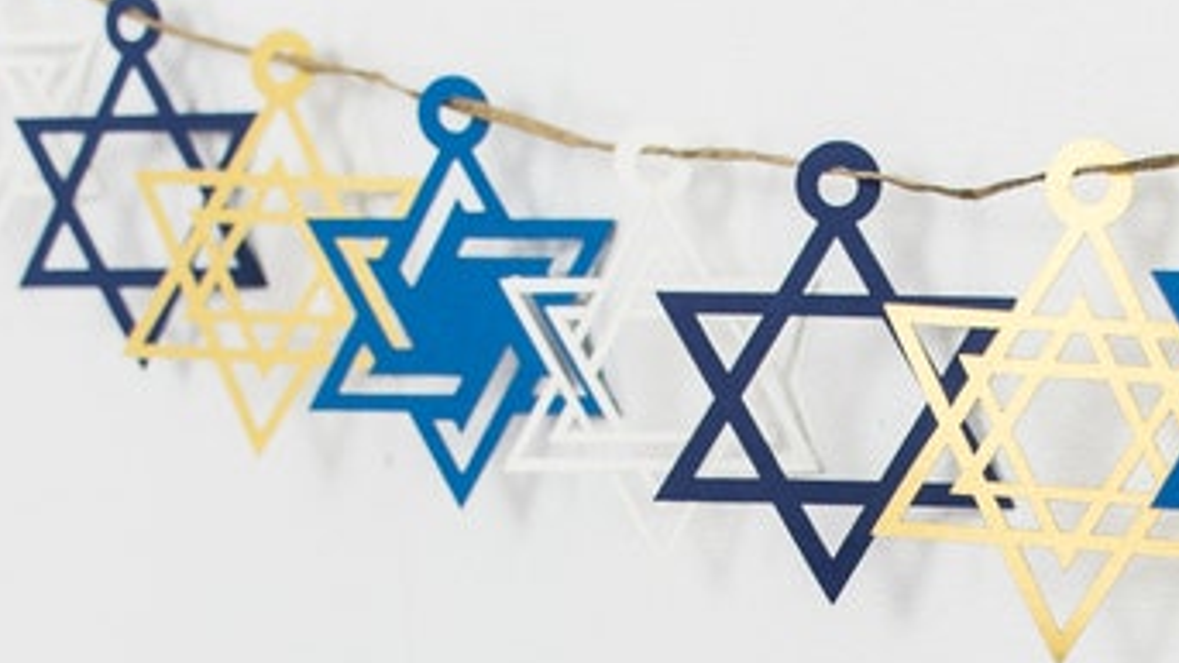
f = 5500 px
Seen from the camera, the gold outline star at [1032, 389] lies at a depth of 1350 mm.
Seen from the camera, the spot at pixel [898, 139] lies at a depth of 1427 mm.
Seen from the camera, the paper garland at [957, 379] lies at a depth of 1397 mm.
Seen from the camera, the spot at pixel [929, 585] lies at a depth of 1444 mm.
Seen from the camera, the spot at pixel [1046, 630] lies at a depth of 1377 mm.
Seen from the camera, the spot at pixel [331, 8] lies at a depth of 1580 mm.
